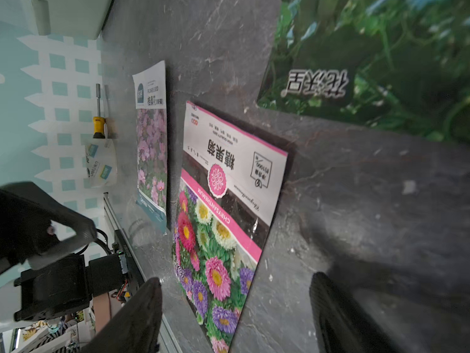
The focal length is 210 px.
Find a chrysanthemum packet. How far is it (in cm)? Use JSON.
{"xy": [234, 167], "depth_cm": 14.2}
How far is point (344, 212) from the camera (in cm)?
8.8
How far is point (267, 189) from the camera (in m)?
0.12
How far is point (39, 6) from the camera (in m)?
0.35
